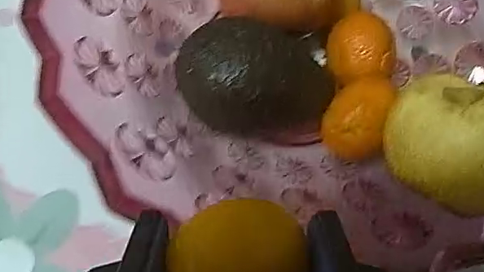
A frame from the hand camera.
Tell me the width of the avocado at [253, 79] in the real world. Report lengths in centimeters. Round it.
I'd put it at 5cm.
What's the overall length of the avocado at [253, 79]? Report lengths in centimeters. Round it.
Probably 7cm.
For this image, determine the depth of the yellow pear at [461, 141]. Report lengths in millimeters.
About 182mm.
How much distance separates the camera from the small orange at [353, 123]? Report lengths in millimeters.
Close to 234mm.
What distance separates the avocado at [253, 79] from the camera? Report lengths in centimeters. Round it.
About 22cm.
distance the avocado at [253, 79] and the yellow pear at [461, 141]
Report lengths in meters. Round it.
Somewhere around 0.09m.
